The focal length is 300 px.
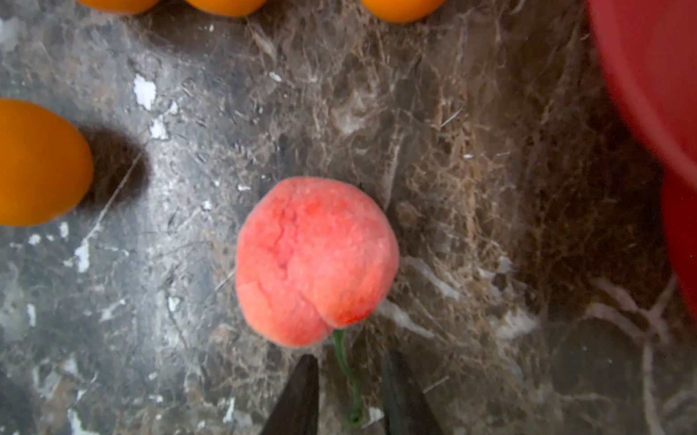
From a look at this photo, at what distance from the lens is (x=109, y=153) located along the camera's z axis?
0.101 m

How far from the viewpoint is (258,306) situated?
0.225 ft

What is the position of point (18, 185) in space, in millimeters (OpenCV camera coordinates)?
(-85, -8, 78)

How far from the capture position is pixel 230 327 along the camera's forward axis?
0.107 metres

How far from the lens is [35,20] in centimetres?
9.7

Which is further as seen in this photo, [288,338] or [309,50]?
[309,50]

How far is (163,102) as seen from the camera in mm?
100

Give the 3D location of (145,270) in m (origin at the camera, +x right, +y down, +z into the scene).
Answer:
(-0.070, 0.017, 0.105)

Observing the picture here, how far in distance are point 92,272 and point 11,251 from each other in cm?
2.8

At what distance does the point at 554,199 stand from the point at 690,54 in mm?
64

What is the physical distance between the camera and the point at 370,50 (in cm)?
9.9

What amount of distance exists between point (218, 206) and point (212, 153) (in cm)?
1.7

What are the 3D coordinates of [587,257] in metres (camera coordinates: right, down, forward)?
(0.084, 0.013, 0.107)

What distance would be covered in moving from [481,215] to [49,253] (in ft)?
0.489

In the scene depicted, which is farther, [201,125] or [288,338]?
[201,125]

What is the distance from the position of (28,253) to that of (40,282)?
10 mm

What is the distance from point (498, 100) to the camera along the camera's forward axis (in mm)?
101

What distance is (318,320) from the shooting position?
7.1 centimetres

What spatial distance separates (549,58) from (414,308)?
0.093m

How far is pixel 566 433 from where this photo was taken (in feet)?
0.368
